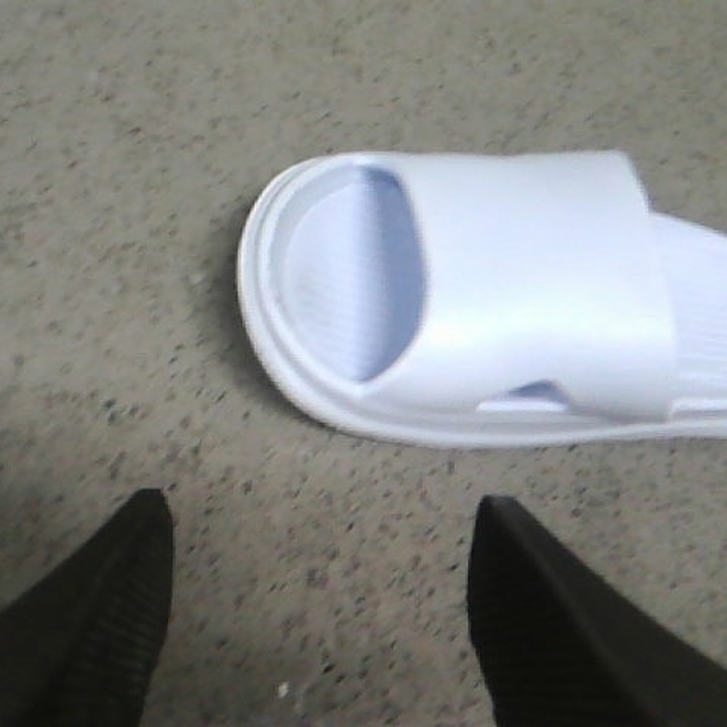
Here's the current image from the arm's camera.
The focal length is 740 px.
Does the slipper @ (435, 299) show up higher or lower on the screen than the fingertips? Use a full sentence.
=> In the image, the slipper @ (435, 299) appears higher than the fingertips.
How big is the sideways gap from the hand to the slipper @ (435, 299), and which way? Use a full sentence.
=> The TCP must translate sideways to align with the slipper @ (435, 299), by 0.031 metres to the right.
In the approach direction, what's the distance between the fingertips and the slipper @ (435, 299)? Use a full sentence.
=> Depth-wise, along the approach, the slipper @ (435, 299) lies in front of the fingers by 0.100 metres.
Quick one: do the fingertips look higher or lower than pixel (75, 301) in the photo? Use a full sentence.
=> In the photo, the fingertips appear lower than pixel (75, 301).
